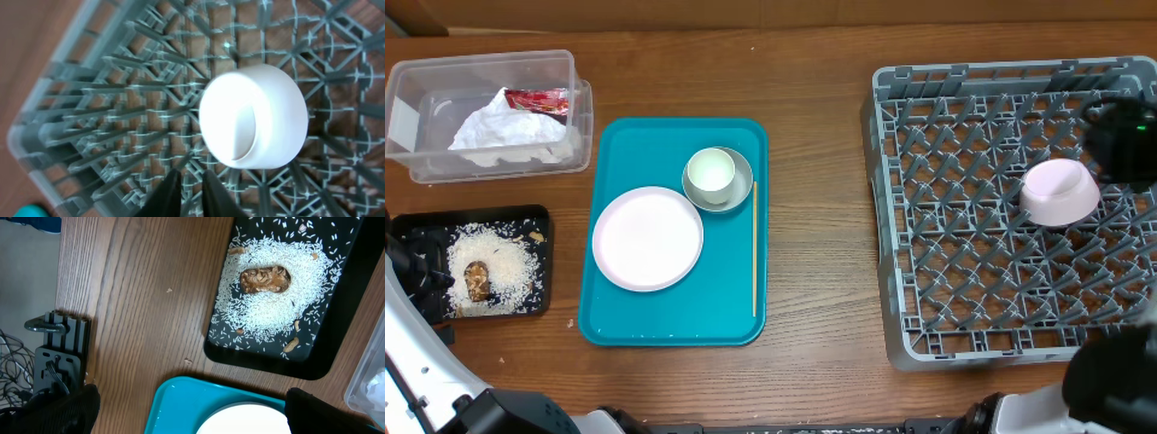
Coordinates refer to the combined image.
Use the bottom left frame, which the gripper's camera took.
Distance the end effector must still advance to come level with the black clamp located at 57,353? about 173 mm
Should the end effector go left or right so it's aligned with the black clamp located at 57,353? left
